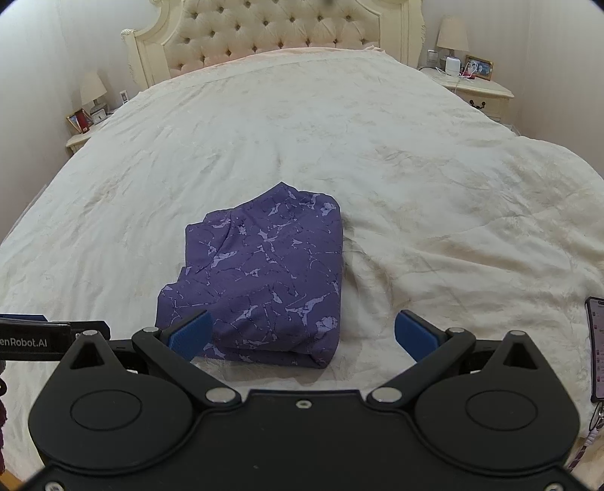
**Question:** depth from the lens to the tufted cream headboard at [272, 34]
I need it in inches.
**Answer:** 48.7 inches

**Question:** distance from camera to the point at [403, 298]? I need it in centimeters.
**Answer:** 33.7 centimeters

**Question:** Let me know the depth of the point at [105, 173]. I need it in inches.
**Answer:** 28.4 inches

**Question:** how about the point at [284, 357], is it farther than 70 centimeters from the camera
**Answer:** nope

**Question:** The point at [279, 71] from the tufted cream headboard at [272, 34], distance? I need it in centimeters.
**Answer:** 39.5 centimeters

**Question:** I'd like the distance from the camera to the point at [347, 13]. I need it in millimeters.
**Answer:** 1135 millimeters

